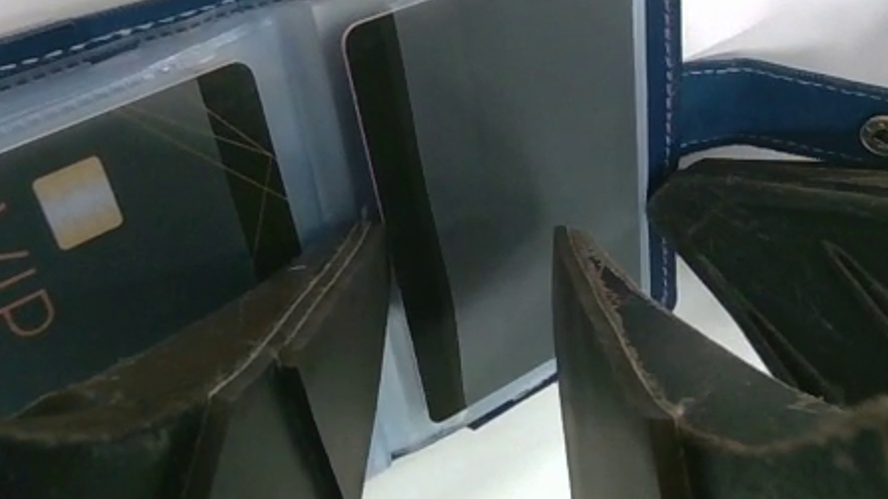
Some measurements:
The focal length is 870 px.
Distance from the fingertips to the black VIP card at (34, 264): seven centimetres.
